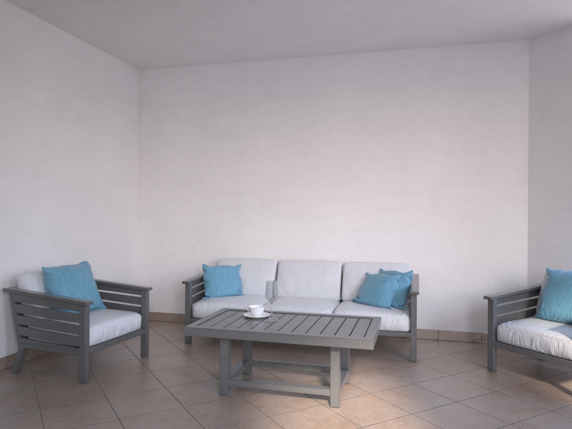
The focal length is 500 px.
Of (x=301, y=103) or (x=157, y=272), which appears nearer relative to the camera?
(x=301, y=103)

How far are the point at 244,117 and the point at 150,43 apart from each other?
121cm

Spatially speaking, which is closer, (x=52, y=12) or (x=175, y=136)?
(x=52, y=12)

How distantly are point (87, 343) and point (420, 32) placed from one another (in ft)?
12.6

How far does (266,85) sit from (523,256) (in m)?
3.11

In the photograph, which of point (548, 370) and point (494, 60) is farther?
point (494, 60)

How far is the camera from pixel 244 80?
541 cm

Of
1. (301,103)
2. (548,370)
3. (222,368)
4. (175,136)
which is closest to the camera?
(222,368)

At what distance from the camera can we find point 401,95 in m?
4.98

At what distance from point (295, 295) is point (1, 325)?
2550 mm

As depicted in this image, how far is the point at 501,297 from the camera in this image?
395 centimetres

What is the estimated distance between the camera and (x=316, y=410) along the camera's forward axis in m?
3.13

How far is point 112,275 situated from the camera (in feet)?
17.3

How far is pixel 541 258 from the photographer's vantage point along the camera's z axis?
4561mm

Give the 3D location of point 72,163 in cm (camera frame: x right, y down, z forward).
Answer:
(-200, -48, 466)

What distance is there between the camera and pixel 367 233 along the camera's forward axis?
5.07 m

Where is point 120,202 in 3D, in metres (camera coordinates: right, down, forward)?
(-1.81, -0.13, 5.40)

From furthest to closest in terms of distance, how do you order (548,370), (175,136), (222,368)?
(175,136)
(548,370)
(222,368)

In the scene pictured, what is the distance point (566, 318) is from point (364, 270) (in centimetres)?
177

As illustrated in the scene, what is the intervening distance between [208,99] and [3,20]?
214cm

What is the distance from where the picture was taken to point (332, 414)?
3.07 meters

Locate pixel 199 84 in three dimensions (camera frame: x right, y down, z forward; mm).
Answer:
(-972, -1460, 5545)

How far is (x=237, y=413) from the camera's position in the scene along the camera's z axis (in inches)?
121
